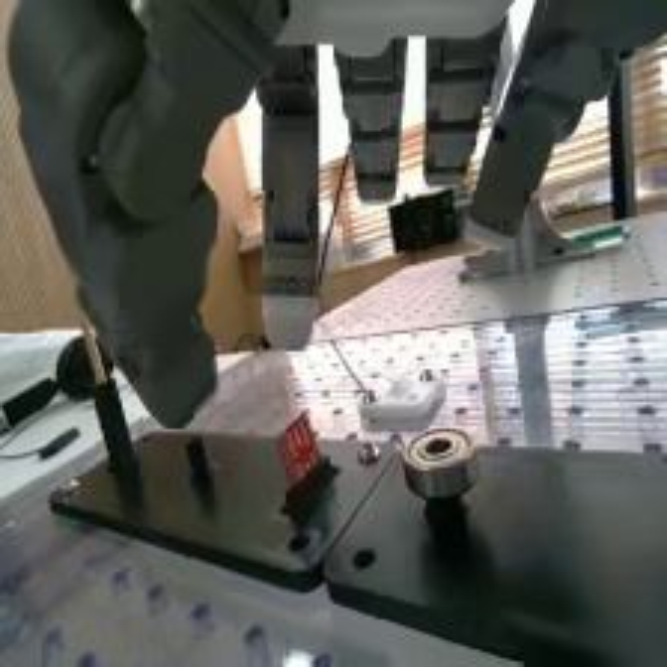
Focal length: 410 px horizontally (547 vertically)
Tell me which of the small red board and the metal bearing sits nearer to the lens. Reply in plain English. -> The metal bearing is the nearer one.
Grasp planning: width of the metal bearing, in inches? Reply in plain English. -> 0.8 inches
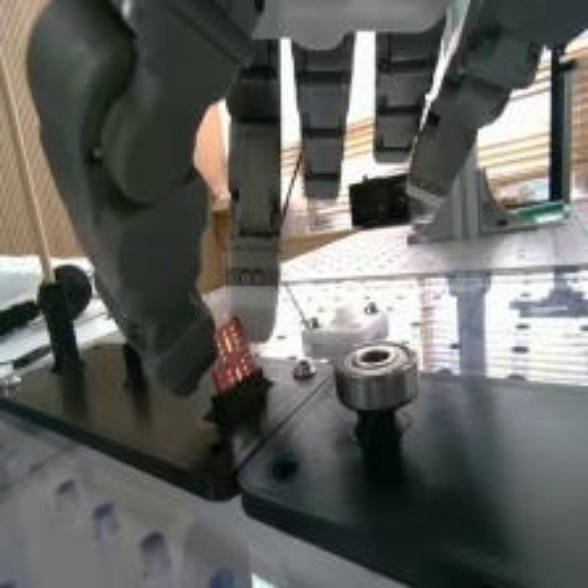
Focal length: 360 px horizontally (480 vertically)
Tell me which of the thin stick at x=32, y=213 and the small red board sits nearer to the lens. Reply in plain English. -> The small red board is the nearer one.
